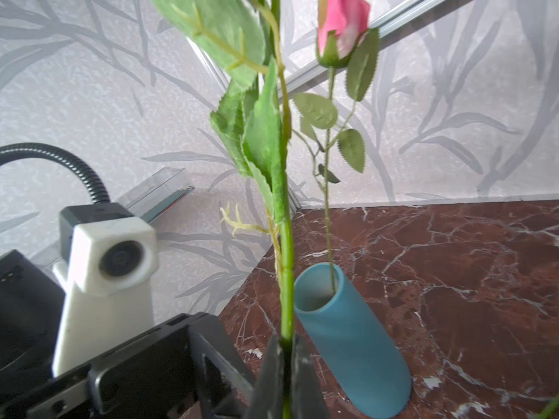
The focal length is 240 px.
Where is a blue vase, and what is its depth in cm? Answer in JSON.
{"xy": [354, 344], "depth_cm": 26.6}
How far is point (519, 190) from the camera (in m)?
0.485
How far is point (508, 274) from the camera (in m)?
0.379
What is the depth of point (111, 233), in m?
0.117
